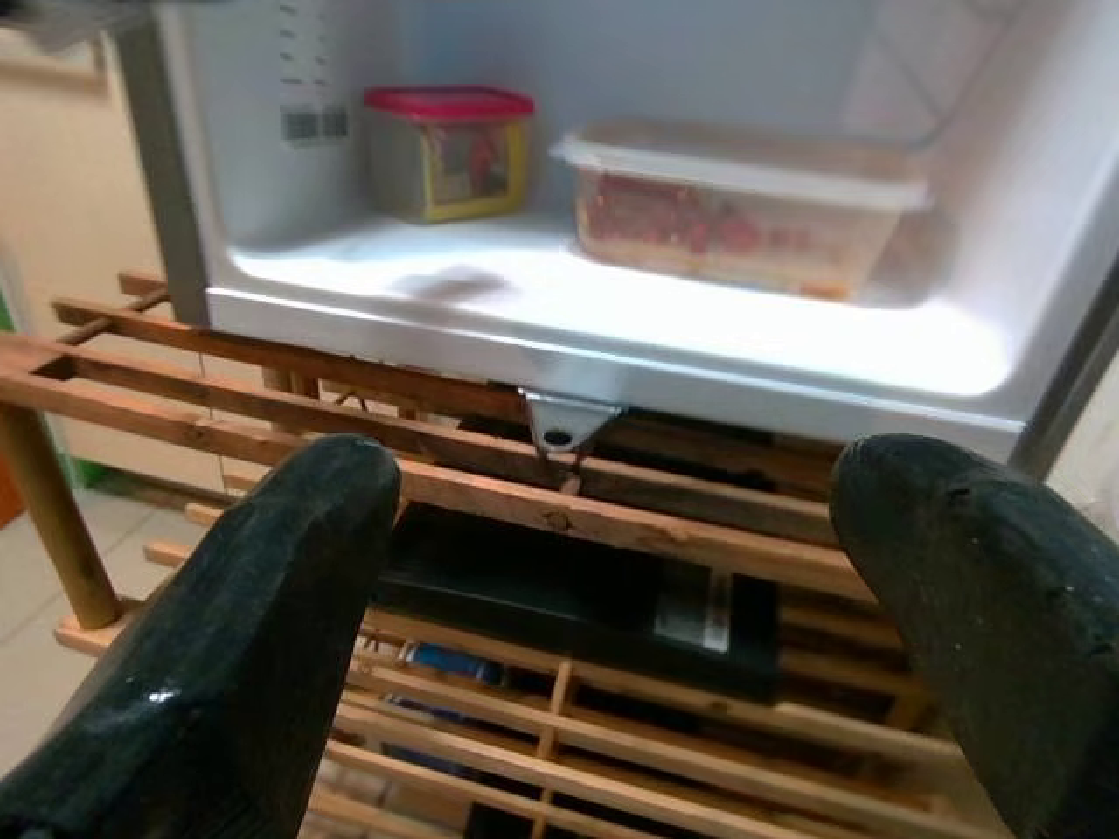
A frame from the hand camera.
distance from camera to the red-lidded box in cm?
40.7 cm.
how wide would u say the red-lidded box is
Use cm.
9.9 cm.
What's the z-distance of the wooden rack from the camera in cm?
27.3 cm.
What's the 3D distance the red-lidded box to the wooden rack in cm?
23.9 cm.
